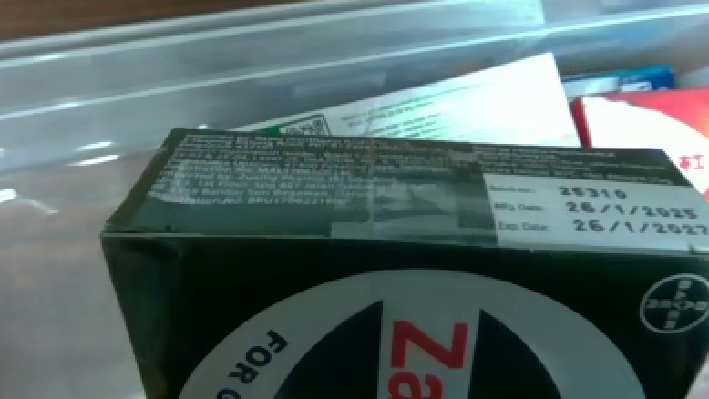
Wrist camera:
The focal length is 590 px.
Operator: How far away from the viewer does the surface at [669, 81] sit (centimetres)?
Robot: It's 21.4 cm away.
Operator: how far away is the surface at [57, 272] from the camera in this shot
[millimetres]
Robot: Roughly 218 mm.
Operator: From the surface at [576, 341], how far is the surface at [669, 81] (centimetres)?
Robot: Best guess: 18.8 cm.
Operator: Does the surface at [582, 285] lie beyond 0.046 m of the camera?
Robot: yes
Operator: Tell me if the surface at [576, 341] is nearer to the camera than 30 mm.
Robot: no
